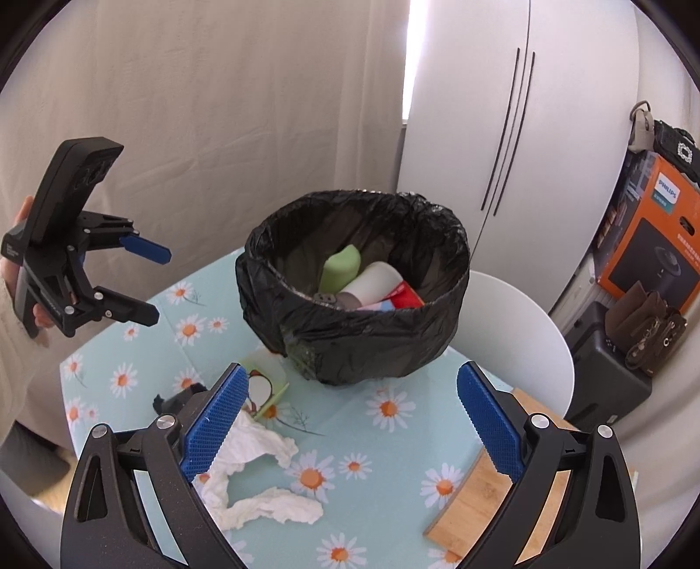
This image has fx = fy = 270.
Taking depth into account, the white chair at <516, 332> and the tissue at <271, 505> are forty-five centimetres apart.
The photo places the point at <275, 113> at a depth of sixty-four centimetres.
Measured from the camera, the tissue at <271, 505> is twenty-one centimetres away.
The camera depth at the white chair at <516, 332> is forty-one centimetres.
